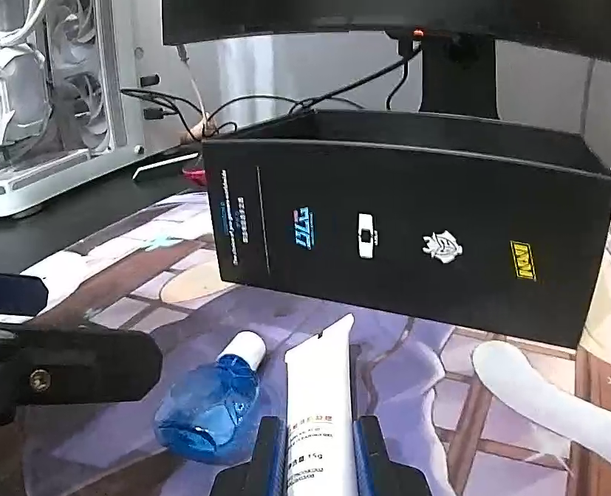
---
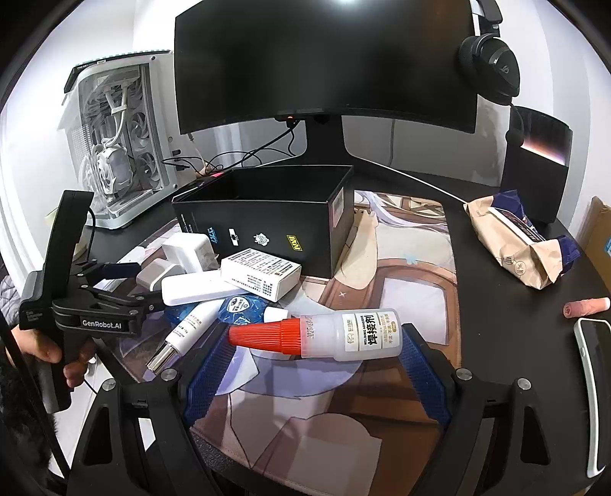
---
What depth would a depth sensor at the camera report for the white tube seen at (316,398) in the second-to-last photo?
Approximately 120 mm.
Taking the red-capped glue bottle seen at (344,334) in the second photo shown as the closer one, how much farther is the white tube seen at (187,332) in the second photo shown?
Something like 44 mm.
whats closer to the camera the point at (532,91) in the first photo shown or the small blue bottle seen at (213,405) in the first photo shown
The small blue bottle seen at (213,405) in the first photo shown, it seems.
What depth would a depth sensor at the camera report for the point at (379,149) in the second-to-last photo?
The camera is 168 mm from the point at (379,149) in the second-to-last photo.
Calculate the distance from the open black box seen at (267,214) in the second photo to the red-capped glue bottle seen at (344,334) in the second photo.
Best guess: 123 mm.
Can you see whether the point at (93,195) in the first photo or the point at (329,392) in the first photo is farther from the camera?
The point at (93,195) in the first photo is the more distant one.
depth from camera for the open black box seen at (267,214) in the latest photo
It's 186 mm away.
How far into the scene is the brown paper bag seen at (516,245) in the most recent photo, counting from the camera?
I'd say 195 mm.
